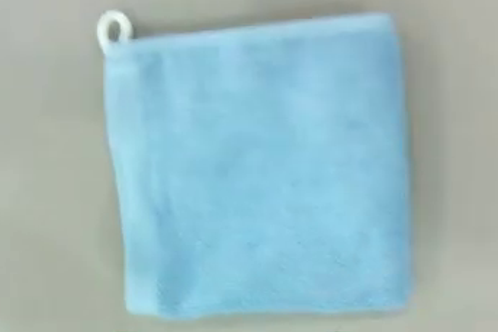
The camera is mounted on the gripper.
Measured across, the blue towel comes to 181mm.
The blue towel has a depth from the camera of 307mm.
